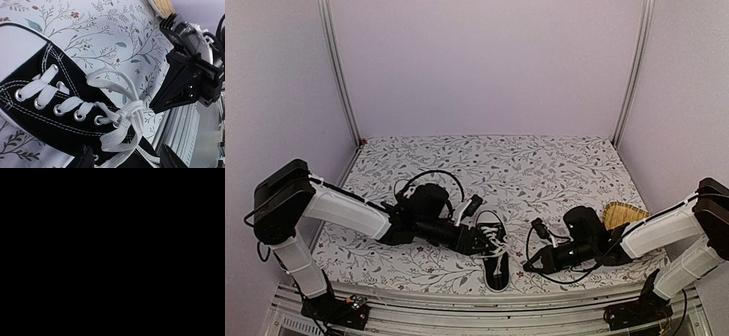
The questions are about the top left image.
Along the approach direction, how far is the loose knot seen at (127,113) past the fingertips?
2.8 cm.

